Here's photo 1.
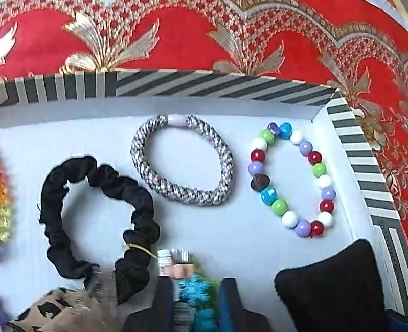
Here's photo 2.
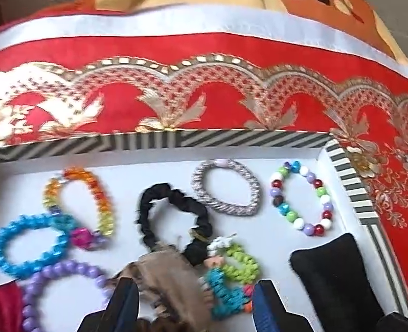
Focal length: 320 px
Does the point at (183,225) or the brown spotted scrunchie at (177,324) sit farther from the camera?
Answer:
The point at (183,225).
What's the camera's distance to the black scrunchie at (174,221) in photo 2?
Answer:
About 9.6in.
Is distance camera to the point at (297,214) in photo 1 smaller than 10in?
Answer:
Yep.
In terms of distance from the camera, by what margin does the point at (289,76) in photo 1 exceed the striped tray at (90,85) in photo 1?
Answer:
About 3.8in.
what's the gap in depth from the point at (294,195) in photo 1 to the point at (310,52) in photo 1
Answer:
About 3.1in.
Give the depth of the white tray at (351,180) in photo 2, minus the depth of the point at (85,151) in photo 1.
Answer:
3.7in.
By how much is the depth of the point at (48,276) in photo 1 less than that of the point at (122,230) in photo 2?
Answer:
4.1in.
